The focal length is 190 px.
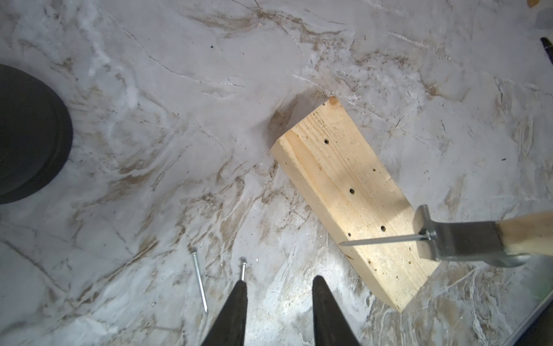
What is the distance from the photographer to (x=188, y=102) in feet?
0.668

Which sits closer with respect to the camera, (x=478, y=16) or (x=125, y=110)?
(x=125, y=110)

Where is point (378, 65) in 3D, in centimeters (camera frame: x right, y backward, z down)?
(14.0, -25.8, -14.2)

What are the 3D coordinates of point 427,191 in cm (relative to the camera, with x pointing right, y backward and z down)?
(20.4, -25.6, 1.4)

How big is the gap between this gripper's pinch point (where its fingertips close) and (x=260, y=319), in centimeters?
13.2

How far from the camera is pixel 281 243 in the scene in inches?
8.26

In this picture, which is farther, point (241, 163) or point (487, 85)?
point (487, 85)

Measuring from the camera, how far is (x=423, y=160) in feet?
0.851

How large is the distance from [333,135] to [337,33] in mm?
150

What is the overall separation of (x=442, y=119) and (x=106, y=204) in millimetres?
416

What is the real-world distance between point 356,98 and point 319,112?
0.295 ft

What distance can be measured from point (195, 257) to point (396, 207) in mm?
208

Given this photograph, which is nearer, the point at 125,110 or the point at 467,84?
the point at 125,110

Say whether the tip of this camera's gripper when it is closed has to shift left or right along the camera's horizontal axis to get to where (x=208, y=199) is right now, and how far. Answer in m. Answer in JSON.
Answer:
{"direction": "left", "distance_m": 0.066}

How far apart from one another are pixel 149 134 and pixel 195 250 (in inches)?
4.61

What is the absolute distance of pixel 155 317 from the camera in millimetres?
179

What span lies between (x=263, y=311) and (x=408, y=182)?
22.7cm

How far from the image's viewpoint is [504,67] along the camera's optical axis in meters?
0.311

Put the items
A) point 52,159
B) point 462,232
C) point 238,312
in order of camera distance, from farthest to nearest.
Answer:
point 52,159
point 462,232
point 238,312

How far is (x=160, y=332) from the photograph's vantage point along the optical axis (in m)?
0.179

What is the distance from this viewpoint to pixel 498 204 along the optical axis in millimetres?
280

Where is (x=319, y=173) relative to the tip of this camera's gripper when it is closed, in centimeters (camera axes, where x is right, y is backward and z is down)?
(4.4, -8.9, -5.6)

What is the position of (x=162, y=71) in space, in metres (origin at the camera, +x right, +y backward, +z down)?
(-0.114, -0.201, -0.105)

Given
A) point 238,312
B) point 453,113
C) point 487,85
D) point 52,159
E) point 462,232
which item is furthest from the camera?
point 487,85

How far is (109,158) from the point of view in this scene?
184 millimetres

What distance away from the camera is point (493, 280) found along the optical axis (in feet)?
0.871

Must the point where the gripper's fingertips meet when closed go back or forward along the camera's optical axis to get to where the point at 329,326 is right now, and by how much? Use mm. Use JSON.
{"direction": "back", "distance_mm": 29}
